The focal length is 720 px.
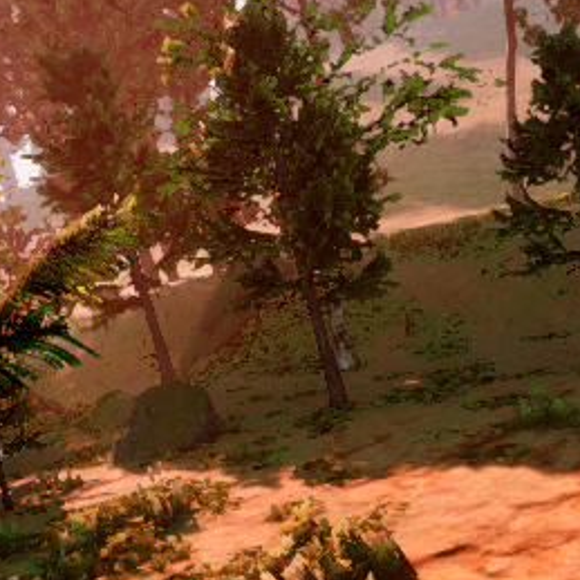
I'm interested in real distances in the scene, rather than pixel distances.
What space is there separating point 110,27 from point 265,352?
95.0ft

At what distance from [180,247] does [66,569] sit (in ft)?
67.0

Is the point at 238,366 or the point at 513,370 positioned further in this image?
the point at 238,366

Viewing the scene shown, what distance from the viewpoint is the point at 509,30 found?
133 feet

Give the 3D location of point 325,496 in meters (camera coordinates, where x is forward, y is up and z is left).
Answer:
(9.06, -2.68, -0.43)

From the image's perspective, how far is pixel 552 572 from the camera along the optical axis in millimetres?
5505

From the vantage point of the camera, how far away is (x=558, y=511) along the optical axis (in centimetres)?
675

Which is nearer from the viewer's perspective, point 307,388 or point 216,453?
point 216,453

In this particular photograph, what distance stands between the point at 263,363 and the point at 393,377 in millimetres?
7024

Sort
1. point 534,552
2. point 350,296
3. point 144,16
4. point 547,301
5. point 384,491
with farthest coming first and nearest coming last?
point 144,16 > point 547,301 > point 350,296 > point 384,491 > point 534,552

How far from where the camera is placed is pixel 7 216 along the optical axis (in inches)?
1977

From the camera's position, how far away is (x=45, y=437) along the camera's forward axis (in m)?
18.9

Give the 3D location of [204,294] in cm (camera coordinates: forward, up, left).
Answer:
(3484, -38, 430)

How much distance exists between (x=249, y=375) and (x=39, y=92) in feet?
108

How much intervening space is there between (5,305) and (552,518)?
20.0 feet

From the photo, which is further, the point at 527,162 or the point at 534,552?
the point at 527,162

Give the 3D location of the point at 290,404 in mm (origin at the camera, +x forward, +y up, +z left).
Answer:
(17925, -2951, 74)

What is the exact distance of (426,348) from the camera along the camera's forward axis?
73.4ft

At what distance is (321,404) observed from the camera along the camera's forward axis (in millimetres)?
16878

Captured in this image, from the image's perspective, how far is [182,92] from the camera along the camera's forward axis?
5074cm

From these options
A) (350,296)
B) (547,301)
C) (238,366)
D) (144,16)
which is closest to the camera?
(350,296)

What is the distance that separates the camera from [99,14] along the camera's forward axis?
43.7 meters

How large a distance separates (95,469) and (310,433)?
17.0 feet
